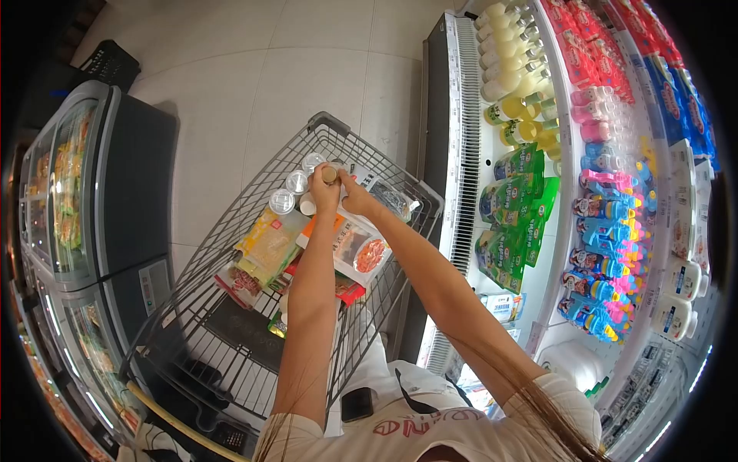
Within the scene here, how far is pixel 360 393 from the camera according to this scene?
0.482 m

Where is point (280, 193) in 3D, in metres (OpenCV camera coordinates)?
(-0.233, -0.103, 0.597)

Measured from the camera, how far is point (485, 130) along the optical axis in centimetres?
77.2

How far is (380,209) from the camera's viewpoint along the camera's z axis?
0.447 metres

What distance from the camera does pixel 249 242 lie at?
604 millimetres

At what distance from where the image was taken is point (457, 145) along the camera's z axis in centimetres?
77.9

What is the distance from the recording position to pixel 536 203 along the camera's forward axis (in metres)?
0.680

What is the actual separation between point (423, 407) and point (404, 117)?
1272mm

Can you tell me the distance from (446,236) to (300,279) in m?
0.591

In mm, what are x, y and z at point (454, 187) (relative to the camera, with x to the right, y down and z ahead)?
(306, -160, 792)

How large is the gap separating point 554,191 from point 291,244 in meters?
0.913

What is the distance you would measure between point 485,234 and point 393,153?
67.2 cm

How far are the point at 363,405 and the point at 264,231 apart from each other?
1.721 ft

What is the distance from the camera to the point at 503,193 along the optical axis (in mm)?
679

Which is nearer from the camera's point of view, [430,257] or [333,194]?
[430,257]

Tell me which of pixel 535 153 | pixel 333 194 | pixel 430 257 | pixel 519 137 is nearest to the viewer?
pixel 430 257

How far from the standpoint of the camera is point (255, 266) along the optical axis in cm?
60.4

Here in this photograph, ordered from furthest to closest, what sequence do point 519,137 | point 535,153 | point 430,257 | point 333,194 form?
point 519,137
point 535,153
point 333,194
point 430,257

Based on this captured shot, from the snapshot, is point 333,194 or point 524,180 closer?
point 333,194

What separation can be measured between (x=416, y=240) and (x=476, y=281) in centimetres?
60.9

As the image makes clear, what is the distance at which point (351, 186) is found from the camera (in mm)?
519

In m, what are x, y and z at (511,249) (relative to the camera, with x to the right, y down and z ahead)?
(0.443, 0.052, 0.632)
